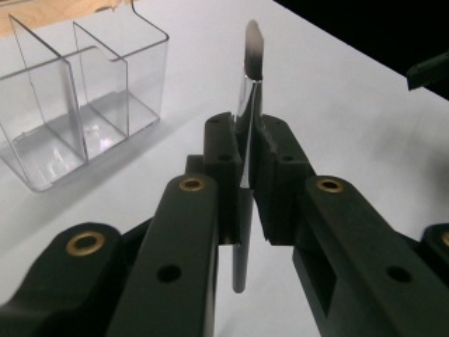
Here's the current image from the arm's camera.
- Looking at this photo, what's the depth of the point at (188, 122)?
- about 30.2cm
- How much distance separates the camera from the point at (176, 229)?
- about 6.4cm
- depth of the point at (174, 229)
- about 6.4cm
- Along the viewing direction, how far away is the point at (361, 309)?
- about 5.2cm
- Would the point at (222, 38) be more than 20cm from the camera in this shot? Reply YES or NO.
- YES
